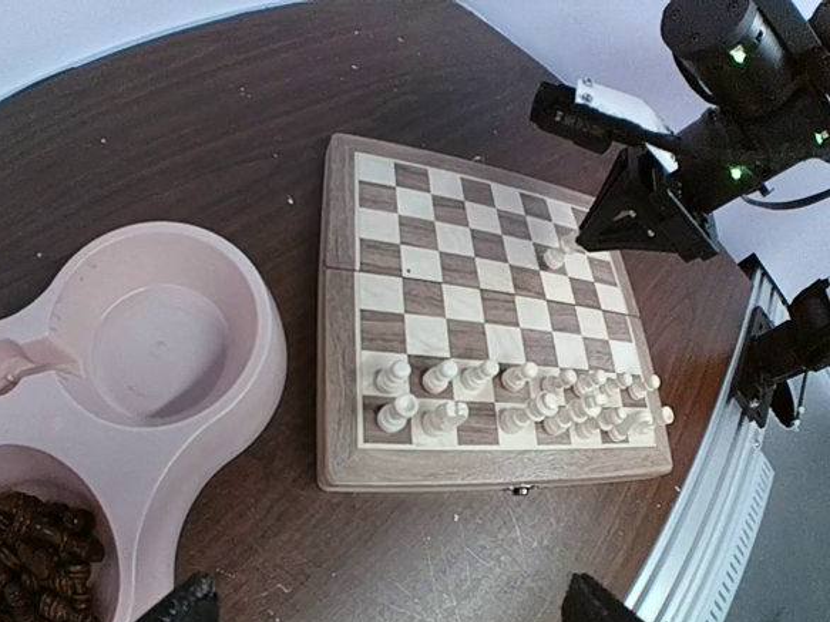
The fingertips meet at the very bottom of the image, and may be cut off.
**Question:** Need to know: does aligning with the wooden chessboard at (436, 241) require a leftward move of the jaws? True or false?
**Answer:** False.

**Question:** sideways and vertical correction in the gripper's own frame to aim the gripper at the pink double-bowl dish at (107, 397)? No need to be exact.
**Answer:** 169 mm to the left; 40 mm down.

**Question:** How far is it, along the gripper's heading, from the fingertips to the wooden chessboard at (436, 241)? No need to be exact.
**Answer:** Approx. 299 mm.

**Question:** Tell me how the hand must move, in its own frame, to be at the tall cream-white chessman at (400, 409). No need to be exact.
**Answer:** 5 mm to the right; 60 mm down; 183 mm forward.

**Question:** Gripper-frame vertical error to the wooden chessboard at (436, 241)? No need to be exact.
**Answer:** 19 mm up.

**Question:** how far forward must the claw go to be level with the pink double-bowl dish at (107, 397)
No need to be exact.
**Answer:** Approx. 154 mm.

